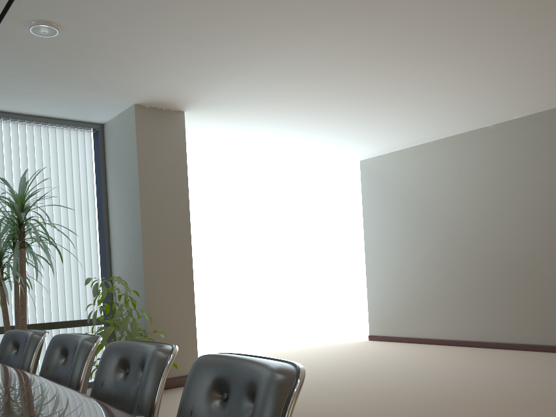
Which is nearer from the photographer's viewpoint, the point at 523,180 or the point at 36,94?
the point at 36,94

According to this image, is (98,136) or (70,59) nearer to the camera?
(70,59)

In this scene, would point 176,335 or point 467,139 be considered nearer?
point 176,335

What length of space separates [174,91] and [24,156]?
189 cm

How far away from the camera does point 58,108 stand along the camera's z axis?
20.1 feet

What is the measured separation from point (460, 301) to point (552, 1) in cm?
472

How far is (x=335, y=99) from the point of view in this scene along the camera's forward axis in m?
6.47

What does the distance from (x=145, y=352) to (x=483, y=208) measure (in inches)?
260

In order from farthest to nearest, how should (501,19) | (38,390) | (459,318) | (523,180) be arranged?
1. (459,318)
2. (523,180)
3. (501,19)
4. (38,390)

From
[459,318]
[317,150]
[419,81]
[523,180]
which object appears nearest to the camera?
[419,81]

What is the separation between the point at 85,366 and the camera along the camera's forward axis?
9.35ft

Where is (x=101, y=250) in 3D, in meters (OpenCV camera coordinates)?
(-2.09, 0.49, 6.66)

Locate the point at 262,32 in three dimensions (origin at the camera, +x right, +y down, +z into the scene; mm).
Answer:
(-122, -1359, 4648)

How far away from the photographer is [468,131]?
8.30 meters

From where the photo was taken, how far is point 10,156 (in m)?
6.16

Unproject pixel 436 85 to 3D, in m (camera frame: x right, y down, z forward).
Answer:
(1.64, -1.26, 6.20)

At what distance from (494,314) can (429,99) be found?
3152 millimetres

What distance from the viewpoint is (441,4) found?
4.41 metres

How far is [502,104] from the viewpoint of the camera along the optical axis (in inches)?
279

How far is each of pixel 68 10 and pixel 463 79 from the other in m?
3.89

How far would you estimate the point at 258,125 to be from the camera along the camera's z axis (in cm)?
729

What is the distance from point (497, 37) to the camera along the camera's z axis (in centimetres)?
507

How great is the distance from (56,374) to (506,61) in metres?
4.83
